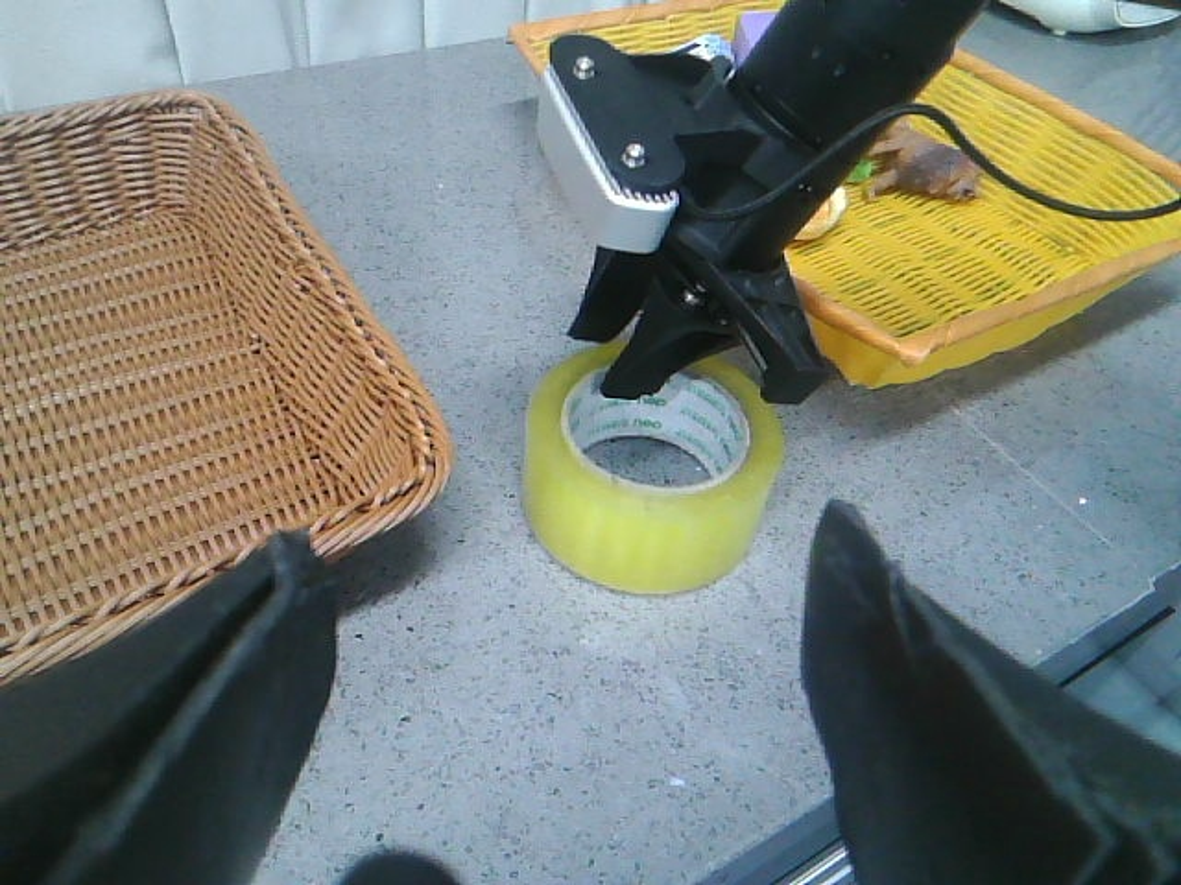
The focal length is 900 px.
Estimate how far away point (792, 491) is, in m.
0.431
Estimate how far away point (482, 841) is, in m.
0.309
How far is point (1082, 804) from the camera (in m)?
0.065
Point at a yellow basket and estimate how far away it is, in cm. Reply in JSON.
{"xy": [919, 286], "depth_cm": 53.8}
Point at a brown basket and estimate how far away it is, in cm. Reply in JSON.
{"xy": [207, 395], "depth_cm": 42.9}
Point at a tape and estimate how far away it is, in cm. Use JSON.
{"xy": [620, 533], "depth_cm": 36.1}
